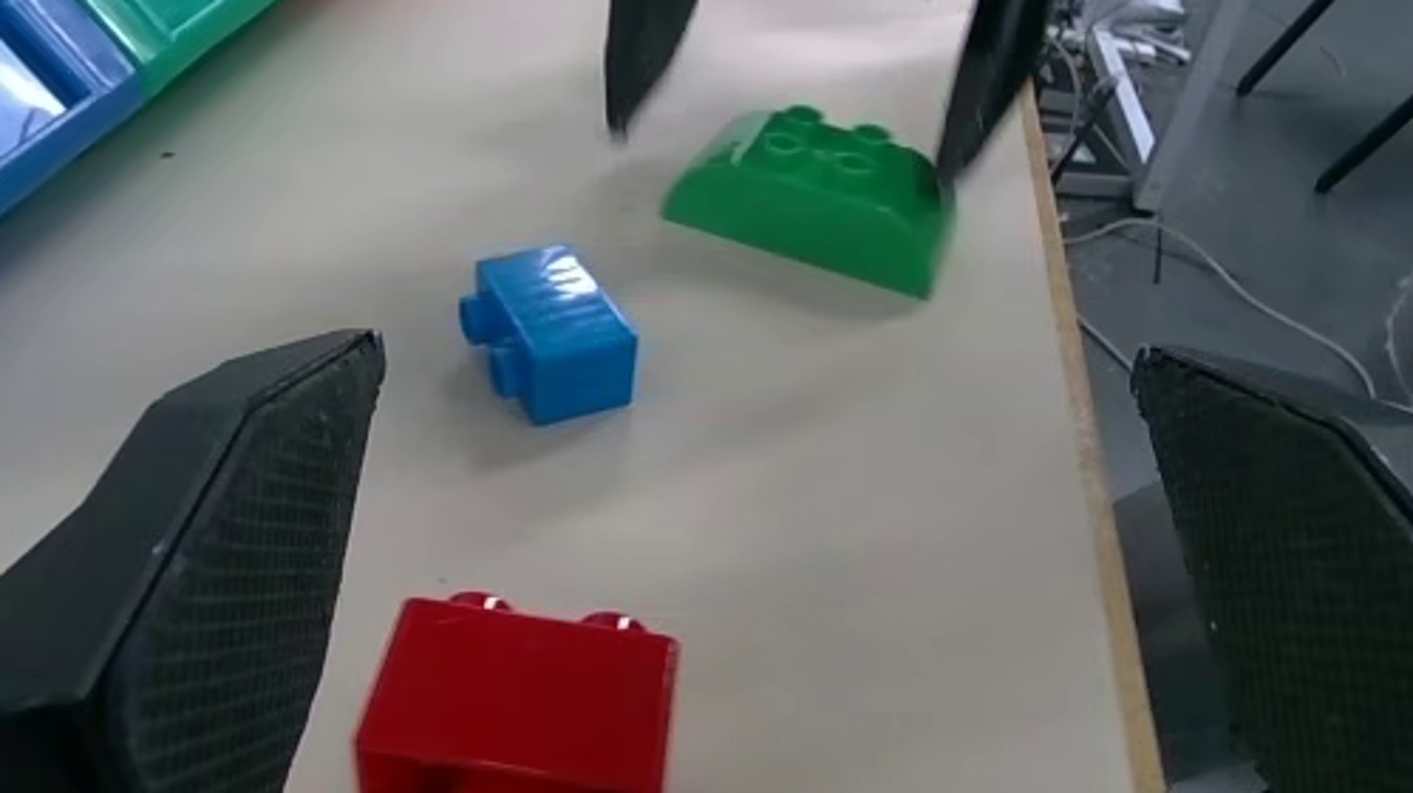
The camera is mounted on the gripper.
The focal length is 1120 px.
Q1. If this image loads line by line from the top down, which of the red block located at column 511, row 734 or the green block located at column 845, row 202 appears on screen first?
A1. the green block

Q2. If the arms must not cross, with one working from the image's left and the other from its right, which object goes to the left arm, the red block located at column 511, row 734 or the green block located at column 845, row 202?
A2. the red block

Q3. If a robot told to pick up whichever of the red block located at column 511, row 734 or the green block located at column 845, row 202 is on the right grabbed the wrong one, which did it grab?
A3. the red block

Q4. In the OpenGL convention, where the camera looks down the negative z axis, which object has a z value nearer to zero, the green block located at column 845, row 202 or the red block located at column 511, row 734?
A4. the red block

